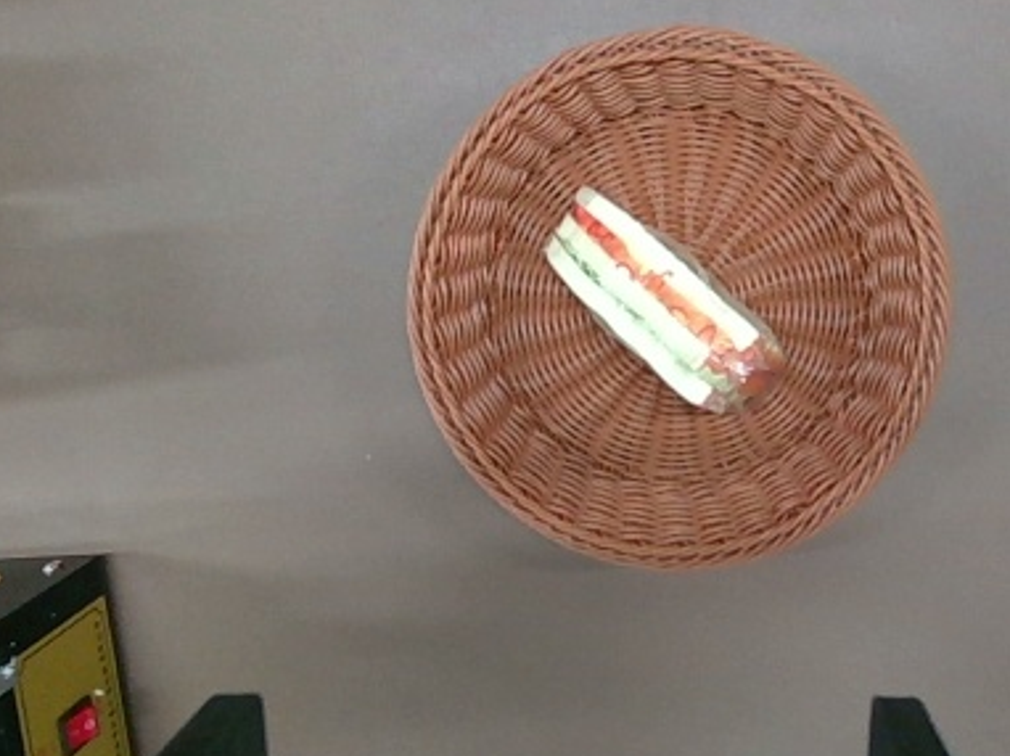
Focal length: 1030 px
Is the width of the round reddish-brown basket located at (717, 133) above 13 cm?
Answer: Yes
